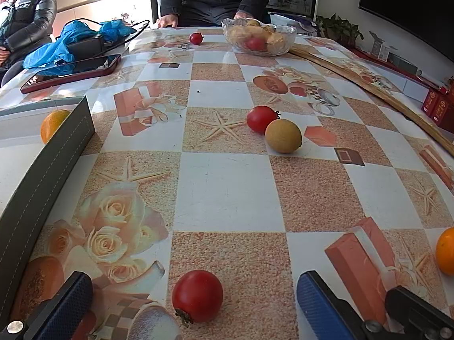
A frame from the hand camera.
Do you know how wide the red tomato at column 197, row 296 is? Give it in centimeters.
Around 2.1 centimeters.

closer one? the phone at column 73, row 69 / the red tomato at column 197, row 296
The red tomato.

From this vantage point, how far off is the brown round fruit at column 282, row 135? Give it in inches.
Around 6.2 inches.

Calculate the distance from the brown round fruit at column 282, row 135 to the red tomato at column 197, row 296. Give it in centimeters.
Around 12.2 centimeters.

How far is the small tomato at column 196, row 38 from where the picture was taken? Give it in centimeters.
Around 34.8 centimeters.

